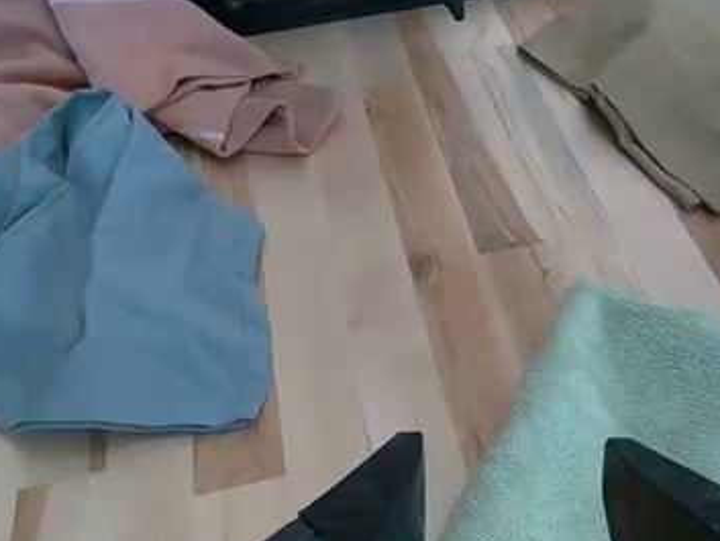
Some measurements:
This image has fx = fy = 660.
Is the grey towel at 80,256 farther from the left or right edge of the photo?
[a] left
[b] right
[b]
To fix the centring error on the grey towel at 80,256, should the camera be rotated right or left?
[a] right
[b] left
[b]
